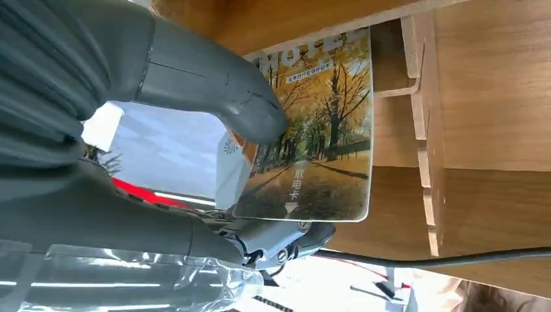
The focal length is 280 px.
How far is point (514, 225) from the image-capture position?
0.166 m

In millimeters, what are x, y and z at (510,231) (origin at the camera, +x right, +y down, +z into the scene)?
(140, 44, 166)

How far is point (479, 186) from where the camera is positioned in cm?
18.4

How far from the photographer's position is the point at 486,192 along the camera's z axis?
0.181 metres

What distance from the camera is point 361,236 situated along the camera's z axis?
8.20 inches

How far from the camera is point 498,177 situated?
0.180m

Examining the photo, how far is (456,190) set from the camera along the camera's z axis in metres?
0.190

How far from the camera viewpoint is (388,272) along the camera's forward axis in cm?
325.1

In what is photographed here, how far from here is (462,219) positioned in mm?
181

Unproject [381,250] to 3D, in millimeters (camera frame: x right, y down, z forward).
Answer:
(74, 65, 197)

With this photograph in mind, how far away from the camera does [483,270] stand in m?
0.167

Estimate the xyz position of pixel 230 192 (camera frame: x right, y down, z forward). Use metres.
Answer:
(-0.181, 0.137, 1.131)
